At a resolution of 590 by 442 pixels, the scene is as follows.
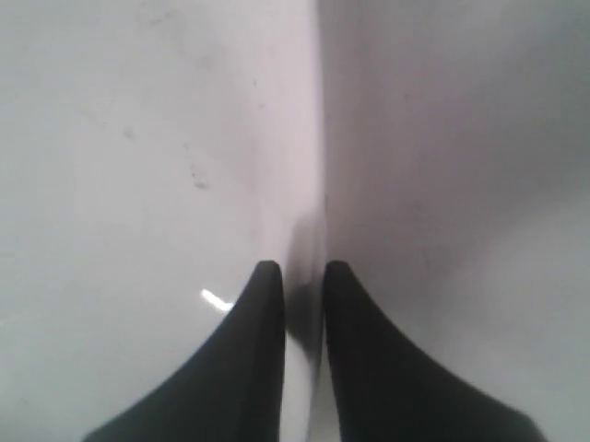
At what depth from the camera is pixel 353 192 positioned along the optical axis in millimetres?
141

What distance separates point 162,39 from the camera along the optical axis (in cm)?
15.1

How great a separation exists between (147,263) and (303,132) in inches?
2.86

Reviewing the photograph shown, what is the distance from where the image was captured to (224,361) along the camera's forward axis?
8.2 cm

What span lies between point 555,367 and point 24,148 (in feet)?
0.62

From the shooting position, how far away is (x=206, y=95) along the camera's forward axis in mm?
150

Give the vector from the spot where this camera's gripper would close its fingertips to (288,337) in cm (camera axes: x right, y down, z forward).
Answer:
(-0.1, 0.9, 2.0)

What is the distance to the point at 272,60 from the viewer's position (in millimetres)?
143

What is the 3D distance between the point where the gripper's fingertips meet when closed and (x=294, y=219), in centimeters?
3.6

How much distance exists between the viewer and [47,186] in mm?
170

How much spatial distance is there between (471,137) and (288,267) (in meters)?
0.07

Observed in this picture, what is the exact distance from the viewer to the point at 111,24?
156 millimetres

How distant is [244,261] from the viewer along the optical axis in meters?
0.15

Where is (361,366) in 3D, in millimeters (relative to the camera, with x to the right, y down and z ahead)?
(12, 29, 80)

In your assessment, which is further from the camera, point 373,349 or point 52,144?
point 52,144

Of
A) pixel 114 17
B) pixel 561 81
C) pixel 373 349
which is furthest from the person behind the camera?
pixel 114 17

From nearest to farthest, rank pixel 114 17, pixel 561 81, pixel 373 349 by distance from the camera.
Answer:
pixel 373 349 < pixel 561 81 < pixel 114 17

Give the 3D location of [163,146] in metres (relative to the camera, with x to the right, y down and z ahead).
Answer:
(-0.045, -0.019, 0.156)

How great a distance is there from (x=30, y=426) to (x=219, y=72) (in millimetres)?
156

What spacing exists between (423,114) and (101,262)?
12.3 centimetres

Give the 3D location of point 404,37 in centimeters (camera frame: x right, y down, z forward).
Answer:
(3.2, -4.8, 13.3)

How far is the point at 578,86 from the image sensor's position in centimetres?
12.0

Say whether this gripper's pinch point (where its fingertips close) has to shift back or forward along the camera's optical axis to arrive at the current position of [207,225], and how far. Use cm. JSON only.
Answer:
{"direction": "forward", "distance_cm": 3.4}

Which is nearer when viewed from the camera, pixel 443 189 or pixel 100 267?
pixel 443 189

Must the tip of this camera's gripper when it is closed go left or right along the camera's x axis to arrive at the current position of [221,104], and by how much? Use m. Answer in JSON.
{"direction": "left", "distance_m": 0.023}
